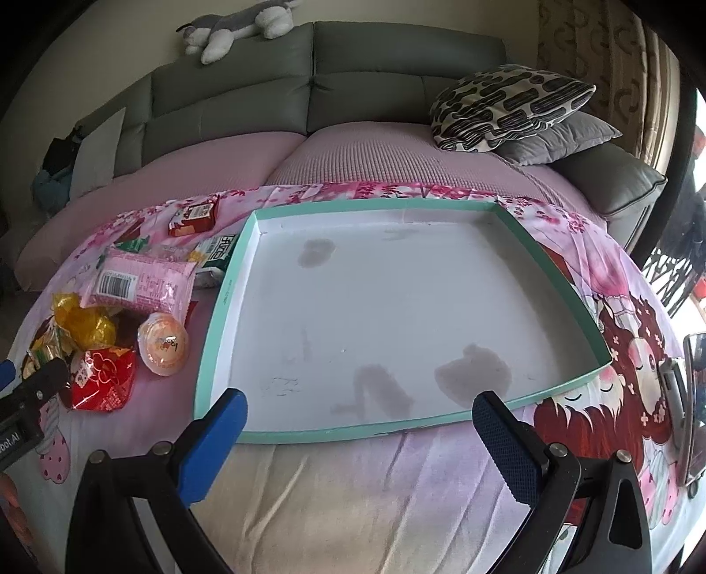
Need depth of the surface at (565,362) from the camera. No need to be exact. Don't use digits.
Seven inches.
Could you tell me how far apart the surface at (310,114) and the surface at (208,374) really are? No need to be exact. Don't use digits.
Thirty-nine inches.
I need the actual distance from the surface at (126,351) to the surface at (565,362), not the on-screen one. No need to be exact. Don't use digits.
Thirteen inches.
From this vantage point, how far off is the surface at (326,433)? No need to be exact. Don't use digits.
Five inches.
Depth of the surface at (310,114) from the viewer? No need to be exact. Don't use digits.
Thirty-one inches.
